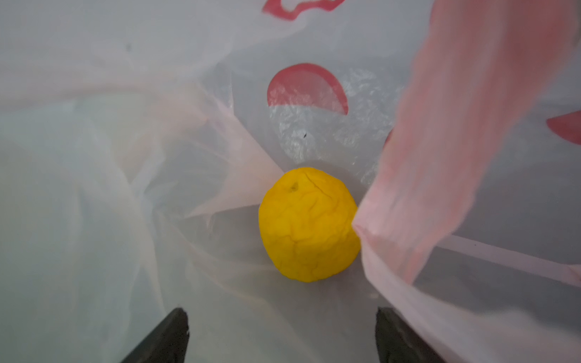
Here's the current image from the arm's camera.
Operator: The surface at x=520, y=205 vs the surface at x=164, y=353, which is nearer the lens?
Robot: the surface at x=164, y=353
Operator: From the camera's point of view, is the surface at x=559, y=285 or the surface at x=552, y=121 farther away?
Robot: the surface at x=552, y=121
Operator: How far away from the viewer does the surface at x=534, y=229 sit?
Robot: around 6.0 in
